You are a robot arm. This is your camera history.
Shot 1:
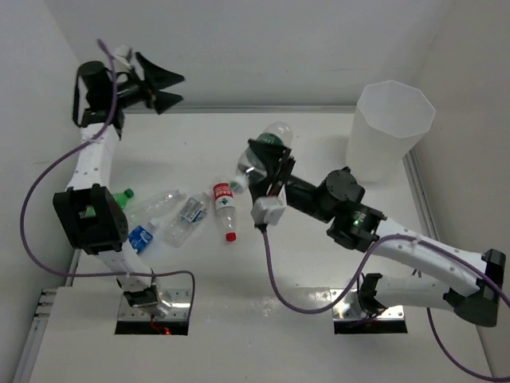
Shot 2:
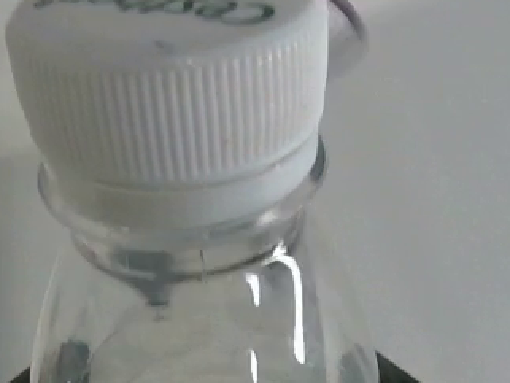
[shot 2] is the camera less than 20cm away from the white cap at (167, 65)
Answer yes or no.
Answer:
Yes.
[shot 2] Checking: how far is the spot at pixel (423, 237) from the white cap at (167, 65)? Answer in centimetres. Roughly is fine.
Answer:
approx 74cm
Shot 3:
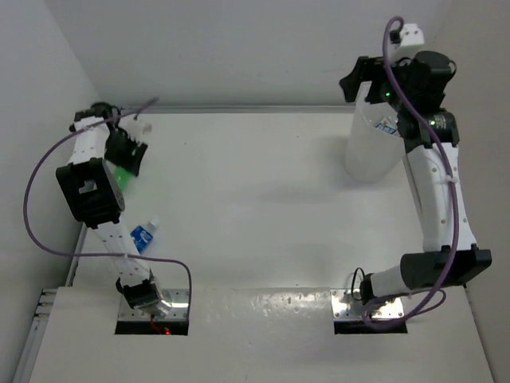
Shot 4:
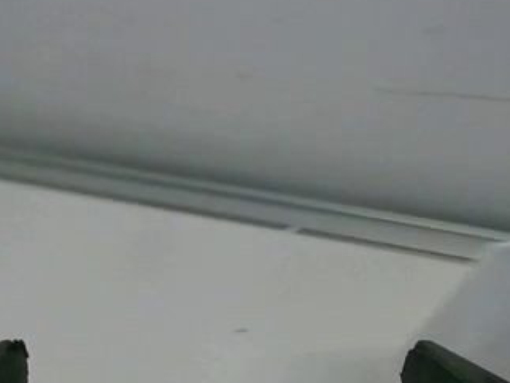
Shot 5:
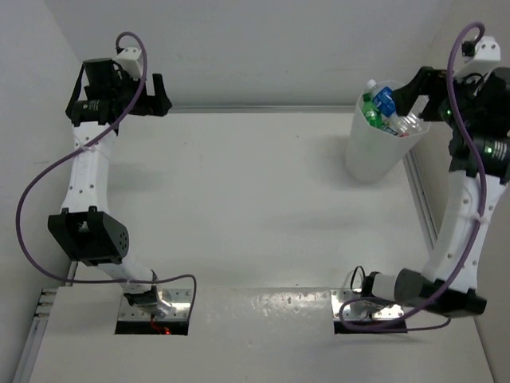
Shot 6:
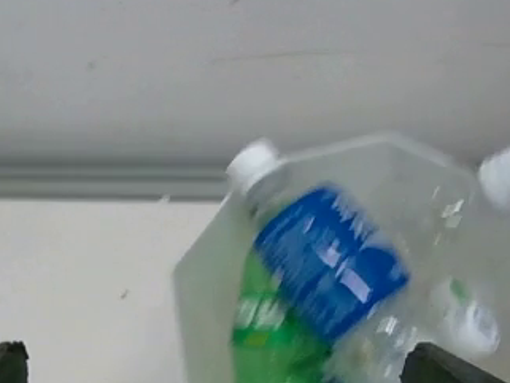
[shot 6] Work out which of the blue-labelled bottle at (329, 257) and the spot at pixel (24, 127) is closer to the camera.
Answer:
That would be the blue-labelled bottle at (329, 257).
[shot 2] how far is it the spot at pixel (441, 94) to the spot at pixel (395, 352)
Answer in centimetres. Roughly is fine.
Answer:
It comes to 36cm.
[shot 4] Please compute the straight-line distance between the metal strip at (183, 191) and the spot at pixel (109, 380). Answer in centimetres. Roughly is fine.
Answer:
It's about 24cm.
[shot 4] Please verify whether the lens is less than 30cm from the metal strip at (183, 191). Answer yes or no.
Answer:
No.
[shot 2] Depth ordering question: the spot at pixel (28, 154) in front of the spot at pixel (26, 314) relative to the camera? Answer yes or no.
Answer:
No.
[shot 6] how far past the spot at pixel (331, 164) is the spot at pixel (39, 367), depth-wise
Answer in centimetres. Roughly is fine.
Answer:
23cm more distance.
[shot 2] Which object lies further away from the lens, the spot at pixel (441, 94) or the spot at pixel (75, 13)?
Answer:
The spot at pixel (441, 94), by depth.
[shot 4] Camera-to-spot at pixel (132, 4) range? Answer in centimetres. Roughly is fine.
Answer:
59cm.
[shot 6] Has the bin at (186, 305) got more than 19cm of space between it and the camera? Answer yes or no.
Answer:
Yes.
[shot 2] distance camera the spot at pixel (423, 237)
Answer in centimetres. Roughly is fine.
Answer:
78cm or so.
